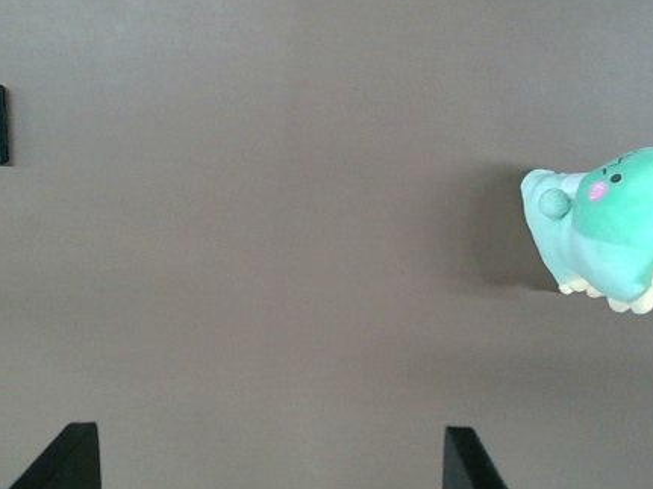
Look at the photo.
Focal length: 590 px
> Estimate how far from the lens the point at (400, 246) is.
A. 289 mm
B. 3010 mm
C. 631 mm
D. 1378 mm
C.
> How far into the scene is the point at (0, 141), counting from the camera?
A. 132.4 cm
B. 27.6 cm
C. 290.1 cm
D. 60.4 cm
D.
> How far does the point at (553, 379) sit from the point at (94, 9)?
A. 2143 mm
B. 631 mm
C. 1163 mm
B.
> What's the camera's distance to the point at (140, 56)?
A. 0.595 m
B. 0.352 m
A.
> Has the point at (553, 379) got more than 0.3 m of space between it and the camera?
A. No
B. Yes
B.
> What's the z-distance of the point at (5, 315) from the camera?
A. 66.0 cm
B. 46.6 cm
A.
